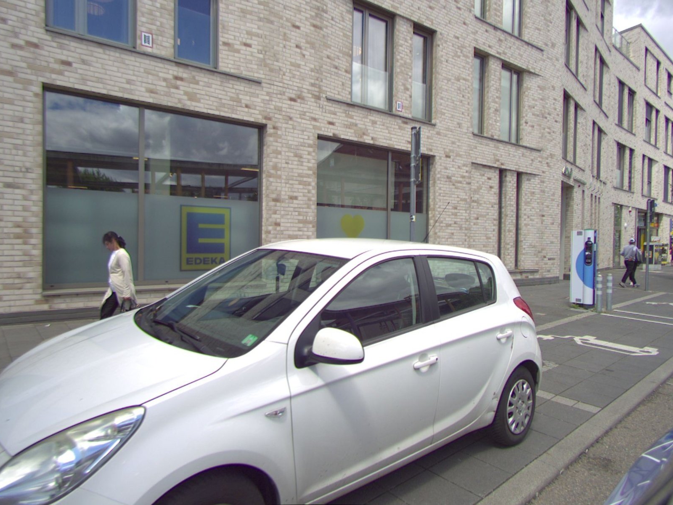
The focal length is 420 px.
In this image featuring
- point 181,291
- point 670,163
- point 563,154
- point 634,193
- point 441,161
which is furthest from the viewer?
point 670,163

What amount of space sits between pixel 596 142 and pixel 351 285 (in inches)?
862

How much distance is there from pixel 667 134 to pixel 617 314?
28713 millimetres

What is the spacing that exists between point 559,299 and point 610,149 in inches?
629

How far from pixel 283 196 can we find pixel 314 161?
3.65 feet

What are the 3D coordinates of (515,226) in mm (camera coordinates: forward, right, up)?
(14104, 5931, 832)

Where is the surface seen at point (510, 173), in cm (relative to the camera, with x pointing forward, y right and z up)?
(1408, 573, 253)

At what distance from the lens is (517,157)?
14.1 m

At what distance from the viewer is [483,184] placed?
42.9 ft

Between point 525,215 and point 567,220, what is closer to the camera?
point 525,215

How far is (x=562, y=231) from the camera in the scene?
15.9 metres

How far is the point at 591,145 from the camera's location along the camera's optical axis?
62.9 feet

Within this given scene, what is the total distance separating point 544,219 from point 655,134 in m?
20.5

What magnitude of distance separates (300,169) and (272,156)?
0.71m

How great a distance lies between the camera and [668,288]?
14.6 meters

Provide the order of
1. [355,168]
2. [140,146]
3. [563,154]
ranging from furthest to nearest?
[563,154]
[355,168]
[140,146]

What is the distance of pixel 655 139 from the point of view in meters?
28.8

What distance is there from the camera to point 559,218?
1560 centimetres

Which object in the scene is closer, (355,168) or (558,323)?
(558,323)

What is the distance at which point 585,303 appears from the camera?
33.0ft

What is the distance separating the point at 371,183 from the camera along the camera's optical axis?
11.0m

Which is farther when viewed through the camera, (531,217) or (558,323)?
(531,217)

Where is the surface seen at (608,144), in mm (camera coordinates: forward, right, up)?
(22388, 14170, 5457)
